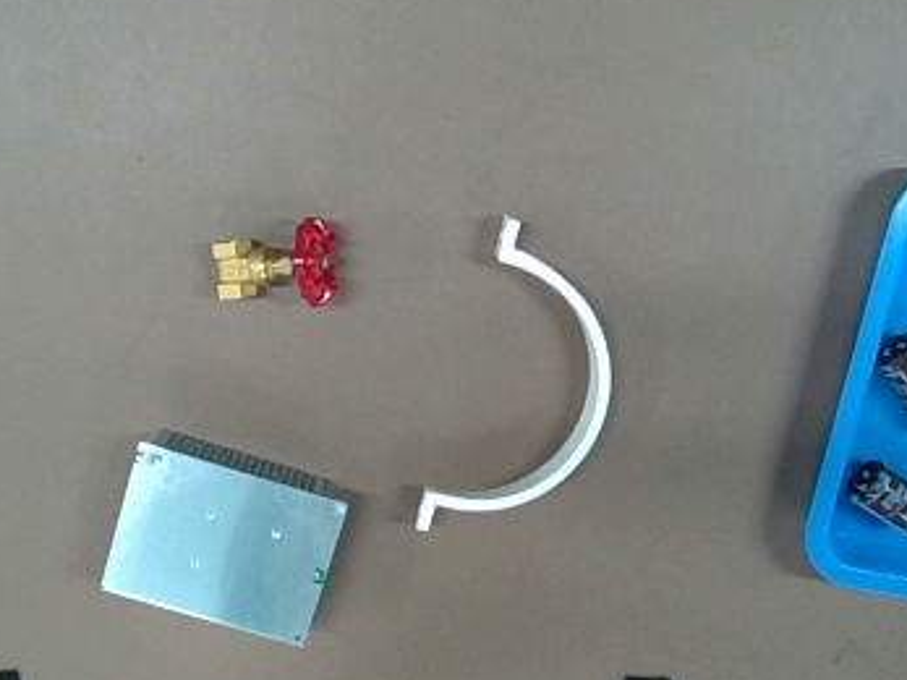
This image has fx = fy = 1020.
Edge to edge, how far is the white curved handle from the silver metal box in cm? 4.3 cm
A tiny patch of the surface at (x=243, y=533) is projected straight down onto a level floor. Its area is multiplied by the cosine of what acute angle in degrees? 1°
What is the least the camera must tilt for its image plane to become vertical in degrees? 79°
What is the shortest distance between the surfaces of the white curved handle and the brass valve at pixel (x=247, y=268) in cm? 8.9 cm
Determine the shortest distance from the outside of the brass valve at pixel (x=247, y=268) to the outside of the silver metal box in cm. 8.8 cm
